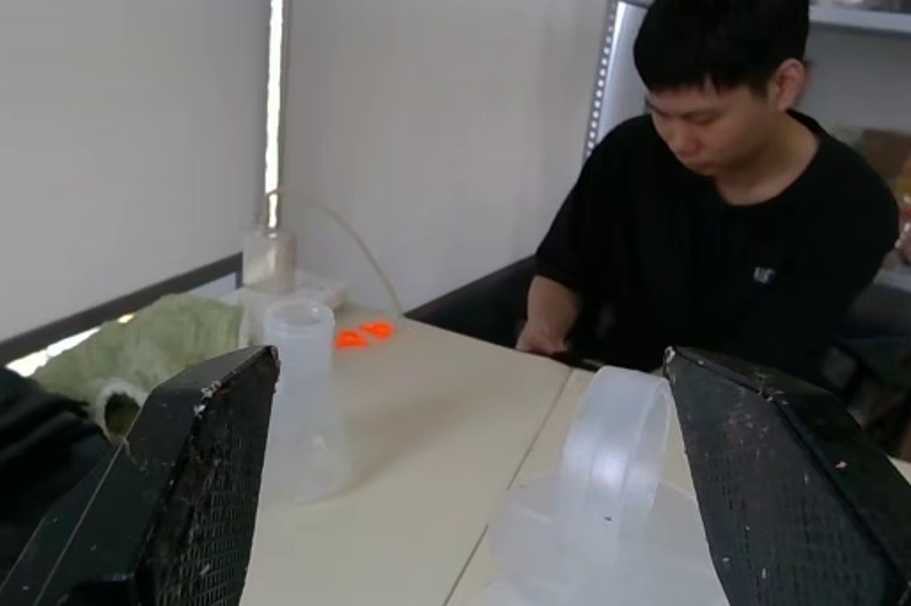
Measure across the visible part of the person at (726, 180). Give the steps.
Real size ≈ 39.7 cm
Edges: (613, 129), (887, 254)
Size in the image = √((887 − 613)² + (254 − 129)²) = 301 px
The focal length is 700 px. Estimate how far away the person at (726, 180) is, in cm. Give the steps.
Distance from the camera = focal length × real size / size in the image = 700 × 39.7 / 301 = 92.3 cm
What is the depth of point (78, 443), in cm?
42.2
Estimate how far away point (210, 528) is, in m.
0.073
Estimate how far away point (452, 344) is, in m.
0.761
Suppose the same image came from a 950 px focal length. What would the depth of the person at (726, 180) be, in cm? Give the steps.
Distance from the camera = focal length × real size / size in the image = 950 × 39.7 / 301 = 125.3 cm
